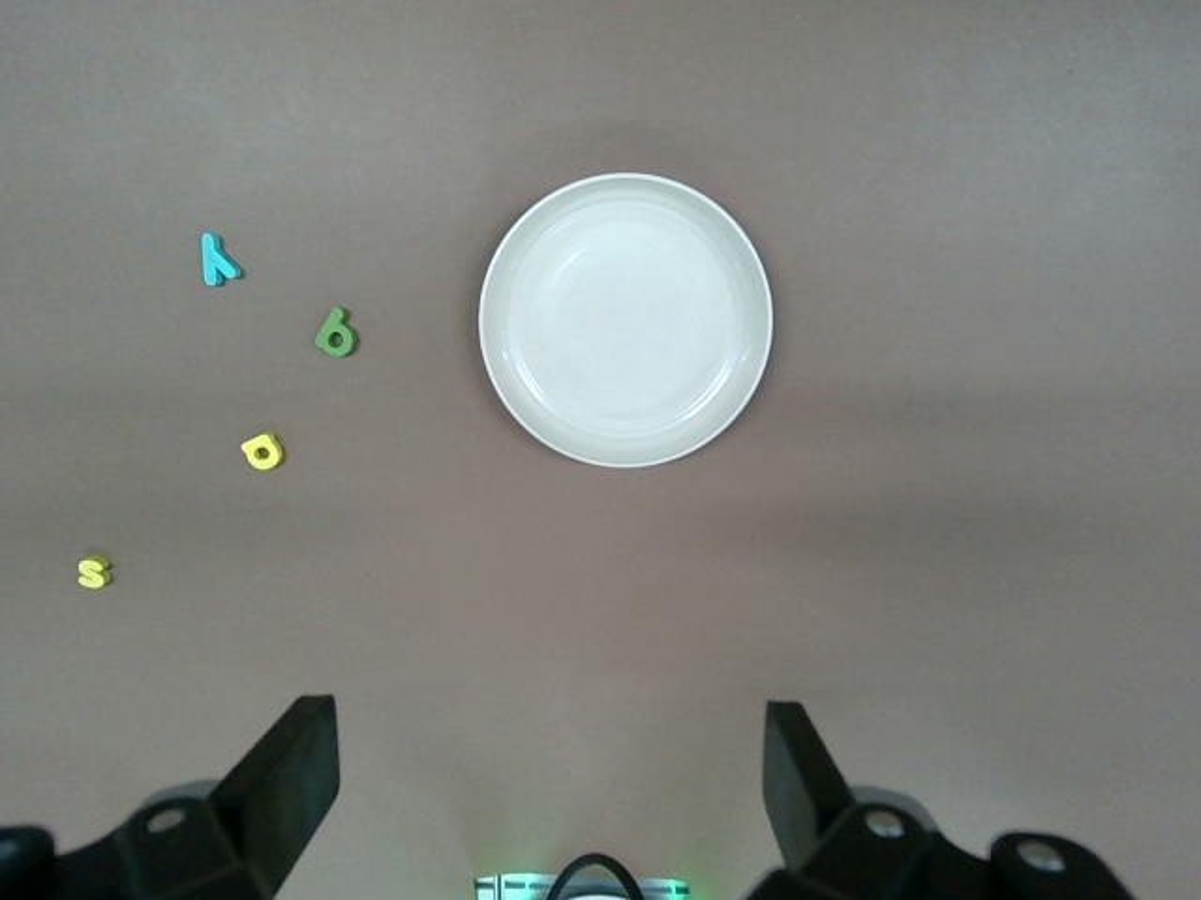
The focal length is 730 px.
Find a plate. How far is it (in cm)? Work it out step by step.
Pixel: (627, 295)
Edge pixels: (479, 319), (772, 319)
Size in the image = 772 - 479 = 293 px
Actual size ≈ 19.8 cm
Depth = focal length · actual size / size in the image = 730 · 19.8 / 293 = 49.3 cm
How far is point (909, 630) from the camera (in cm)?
58.1
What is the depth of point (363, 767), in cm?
62.9
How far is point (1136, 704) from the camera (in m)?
0.60
